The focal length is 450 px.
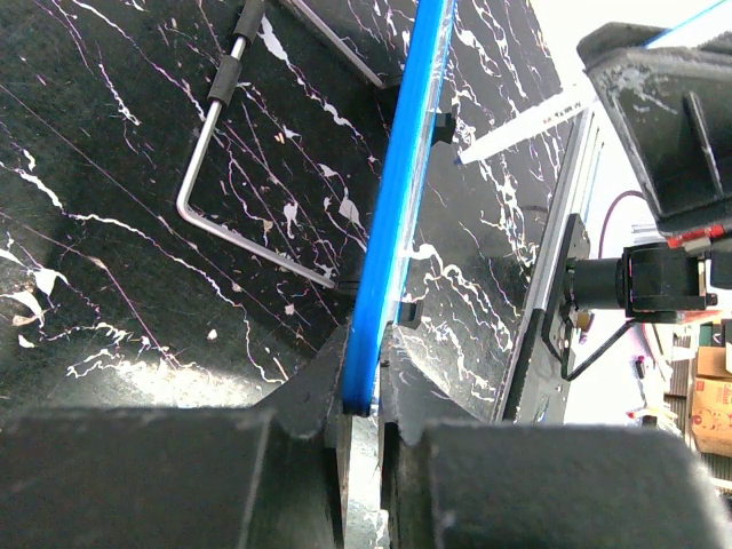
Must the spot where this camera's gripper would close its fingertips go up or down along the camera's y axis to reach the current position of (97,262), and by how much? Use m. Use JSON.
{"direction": "up", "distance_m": 0.026}

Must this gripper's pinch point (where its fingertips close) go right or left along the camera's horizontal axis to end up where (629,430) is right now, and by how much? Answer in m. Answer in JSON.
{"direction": "right", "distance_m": 0.022}

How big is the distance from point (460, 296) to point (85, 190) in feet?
0.959

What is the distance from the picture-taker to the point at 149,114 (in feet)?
0.665

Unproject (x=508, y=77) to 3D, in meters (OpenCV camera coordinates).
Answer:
(0.154, -0.220, 0.483)

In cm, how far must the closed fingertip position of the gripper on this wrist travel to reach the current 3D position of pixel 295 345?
11.8

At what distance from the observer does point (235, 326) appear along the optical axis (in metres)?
0.230

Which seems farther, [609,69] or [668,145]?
[668,145]

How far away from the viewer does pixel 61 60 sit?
0.178 m

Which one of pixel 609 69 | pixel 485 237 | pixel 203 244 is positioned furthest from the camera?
pixel 485 237

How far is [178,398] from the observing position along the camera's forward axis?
0.680ft

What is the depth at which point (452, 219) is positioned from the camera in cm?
38.7

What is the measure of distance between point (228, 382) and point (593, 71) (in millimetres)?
207

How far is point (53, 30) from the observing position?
0.177 m

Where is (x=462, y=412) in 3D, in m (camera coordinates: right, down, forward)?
(0.018, 0.026, 0.085)

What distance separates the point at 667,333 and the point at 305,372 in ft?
3.632

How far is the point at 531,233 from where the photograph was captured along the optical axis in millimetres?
510

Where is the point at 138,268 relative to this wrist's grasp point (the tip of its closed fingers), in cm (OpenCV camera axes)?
(-10.0, -2.4, 4.8)

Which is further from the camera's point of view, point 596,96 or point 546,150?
point 546,150

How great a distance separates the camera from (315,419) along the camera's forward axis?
76 mm

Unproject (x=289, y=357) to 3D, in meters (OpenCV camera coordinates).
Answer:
(-0.044, 0.045, 0.255)

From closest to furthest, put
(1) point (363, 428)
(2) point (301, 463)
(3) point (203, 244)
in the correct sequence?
(2) point (301, 463), (3) point (203, 244), (1) point (363, 428)

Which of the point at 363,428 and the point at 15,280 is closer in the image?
the point at 15,280

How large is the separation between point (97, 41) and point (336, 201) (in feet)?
0.482

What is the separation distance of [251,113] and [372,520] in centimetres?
26.8

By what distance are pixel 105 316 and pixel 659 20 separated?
28.01 inches

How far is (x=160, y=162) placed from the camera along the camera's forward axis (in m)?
0.206
